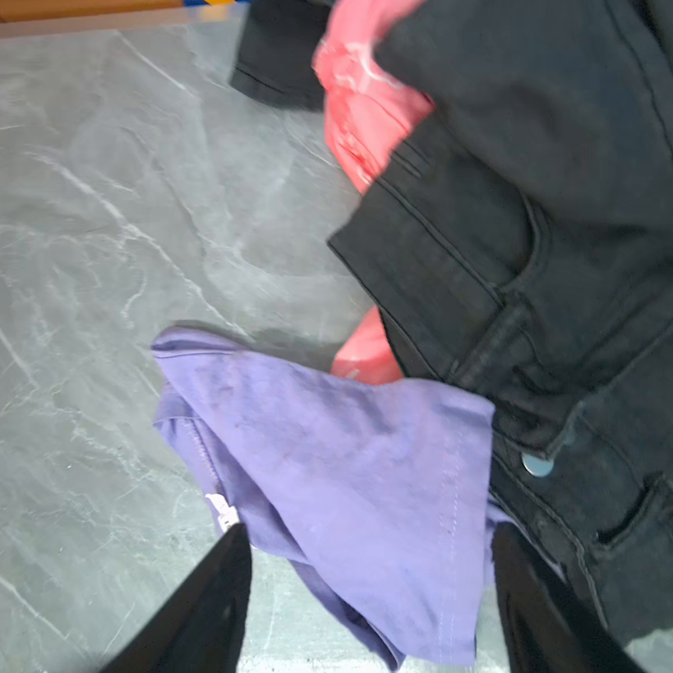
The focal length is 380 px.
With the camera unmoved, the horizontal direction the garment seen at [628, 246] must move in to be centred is left.
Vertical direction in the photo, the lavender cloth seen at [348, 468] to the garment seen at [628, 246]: up.
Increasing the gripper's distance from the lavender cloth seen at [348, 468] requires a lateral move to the right.
